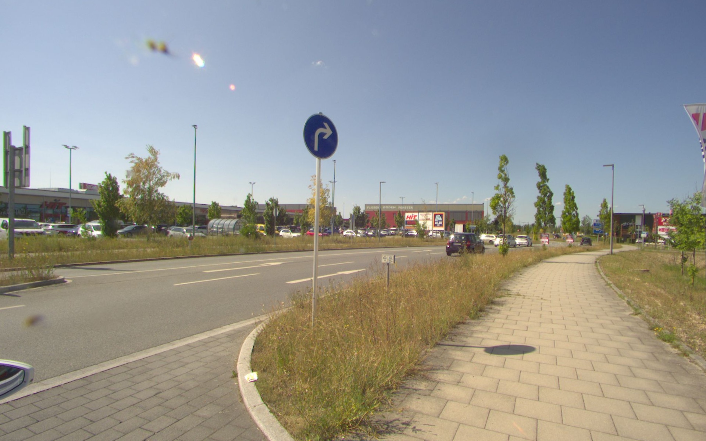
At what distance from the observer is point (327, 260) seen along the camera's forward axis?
57.7 feet

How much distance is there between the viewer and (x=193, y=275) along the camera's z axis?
10879 millimetres

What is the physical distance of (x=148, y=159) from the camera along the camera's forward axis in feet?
77.0

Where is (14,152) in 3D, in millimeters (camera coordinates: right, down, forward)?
(-12273, -2613, 13081)

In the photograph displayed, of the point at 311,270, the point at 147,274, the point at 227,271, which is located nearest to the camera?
the point at 147,274

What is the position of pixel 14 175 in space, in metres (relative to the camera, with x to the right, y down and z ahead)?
(-12.28, -1.81, 13.09)

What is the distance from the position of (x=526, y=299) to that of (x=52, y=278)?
37.0ft

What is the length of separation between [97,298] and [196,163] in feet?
94.2

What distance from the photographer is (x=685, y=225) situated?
22.6m

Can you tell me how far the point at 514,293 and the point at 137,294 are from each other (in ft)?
28.6

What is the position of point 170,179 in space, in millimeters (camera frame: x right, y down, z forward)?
(-12486, -3169, 24699)

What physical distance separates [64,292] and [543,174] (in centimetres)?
3158

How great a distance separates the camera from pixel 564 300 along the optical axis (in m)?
7.93

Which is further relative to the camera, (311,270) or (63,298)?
(311,270)

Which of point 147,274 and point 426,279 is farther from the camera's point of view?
point 147,274

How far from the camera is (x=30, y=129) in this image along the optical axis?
1289 cm

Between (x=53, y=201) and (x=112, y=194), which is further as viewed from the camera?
(x=53, y=201)

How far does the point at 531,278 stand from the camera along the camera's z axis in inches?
481

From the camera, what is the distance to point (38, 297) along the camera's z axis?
23.5 ft

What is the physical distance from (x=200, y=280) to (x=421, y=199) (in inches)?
1903

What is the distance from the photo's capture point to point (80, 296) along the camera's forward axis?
7.41m

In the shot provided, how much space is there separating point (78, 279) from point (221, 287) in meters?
3.84

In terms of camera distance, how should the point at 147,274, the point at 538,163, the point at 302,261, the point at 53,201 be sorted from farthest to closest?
the point at 53,201
the point at 538,163
the point at 302,261
the point at 147,274
